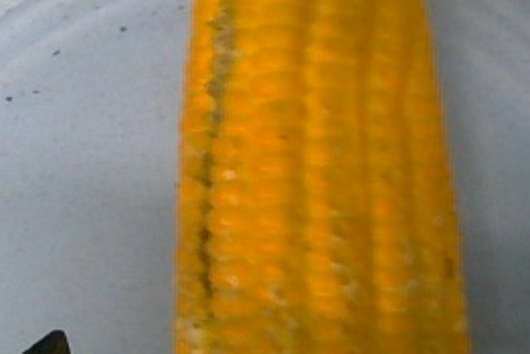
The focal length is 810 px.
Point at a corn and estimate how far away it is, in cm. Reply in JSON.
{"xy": [320, 328], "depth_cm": 11.8}
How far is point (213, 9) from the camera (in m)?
0.132
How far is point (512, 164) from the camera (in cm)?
16.5
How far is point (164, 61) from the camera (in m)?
0.171
